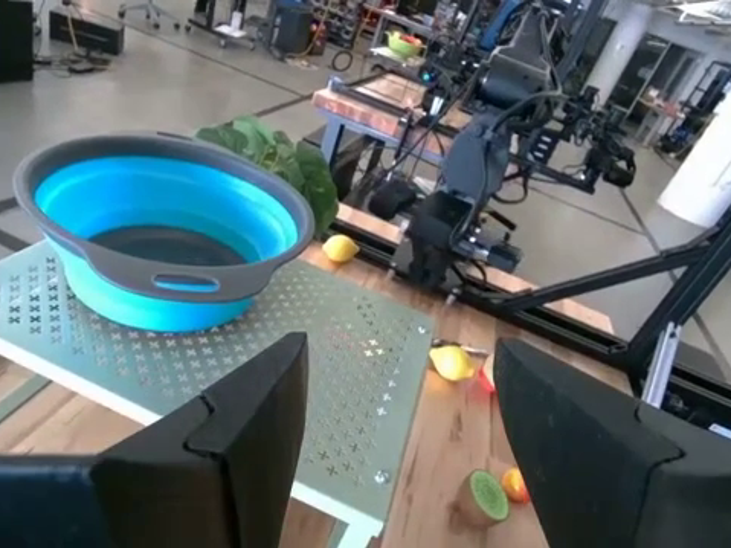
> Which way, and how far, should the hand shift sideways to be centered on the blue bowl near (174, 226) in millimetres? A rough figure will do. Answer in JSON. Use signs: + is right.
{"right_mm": -170}
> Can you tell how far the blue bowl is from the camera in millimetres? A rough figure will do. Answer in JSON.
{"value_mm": 432}
